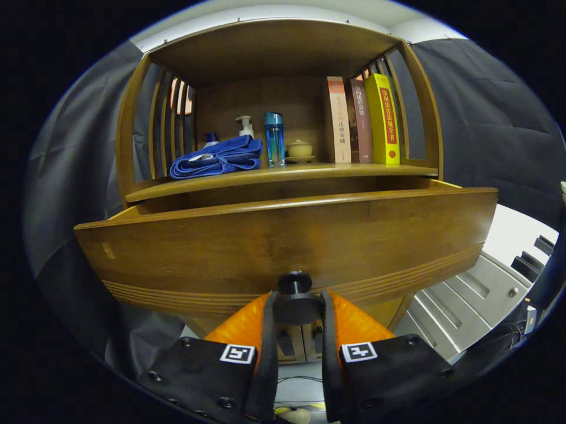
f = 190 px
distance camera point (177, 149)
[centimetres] About 45.4 cm
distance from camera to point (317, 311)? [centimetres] About 11.2 cm
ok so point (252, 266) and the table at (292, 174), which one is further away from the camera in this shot The table at (292, 174)
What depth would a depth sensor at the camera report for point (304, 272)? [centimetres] About 14.2 cm
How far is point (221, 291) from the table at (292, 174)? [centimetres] About 18.7 cm
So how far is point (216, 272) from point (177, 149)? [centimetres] About 47.1 cm
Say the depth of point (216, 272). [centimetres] About 14.0 cm
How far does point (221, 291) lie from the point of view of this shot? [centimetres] About 14.7 cm
